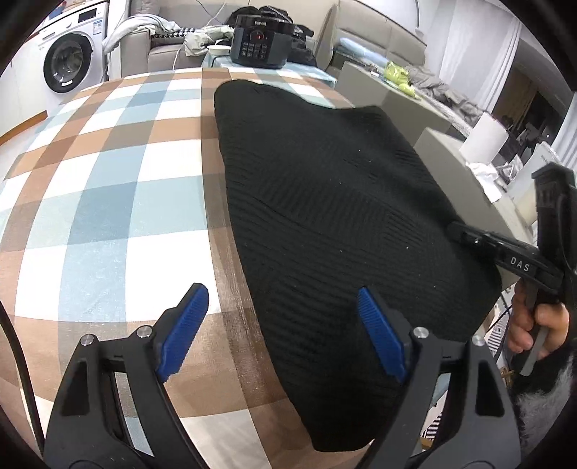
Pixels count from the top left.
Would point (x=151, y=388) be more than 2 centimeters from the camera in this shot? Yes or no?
Yes.
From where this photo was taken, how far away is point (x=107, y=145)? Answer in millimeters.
The depth is 212 millimeters.
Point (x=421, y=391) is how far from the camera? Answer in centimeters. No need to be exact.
It's roughly 4 centimeters from the lens.
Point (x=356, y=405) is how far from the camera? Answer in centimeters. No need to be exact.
Approximately 10 centimeters.
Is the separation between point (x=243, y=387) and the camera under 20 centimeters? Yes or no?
Yes.
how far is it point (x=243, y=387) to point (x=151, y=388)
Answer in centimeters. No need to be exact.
About 9 centimeters.
